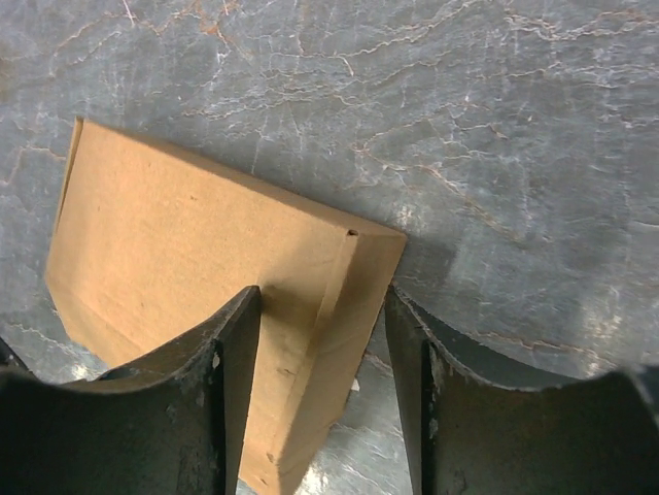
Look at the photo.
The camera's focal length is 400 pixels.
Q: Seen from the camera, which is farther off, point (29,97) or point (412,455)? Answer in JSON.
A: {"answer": "point (29,97)"}
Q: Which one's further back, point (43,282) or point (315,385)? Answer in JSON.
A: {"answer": "point (43,282)"}
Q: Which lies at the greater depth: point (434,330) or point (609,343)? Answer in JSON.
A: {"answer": "point (609,343)"}
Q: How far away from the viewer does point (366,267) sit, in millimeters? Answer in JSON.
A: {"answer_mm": 147}
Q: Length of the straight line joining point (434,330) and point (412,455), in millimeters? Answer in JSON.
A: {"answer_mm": 38}
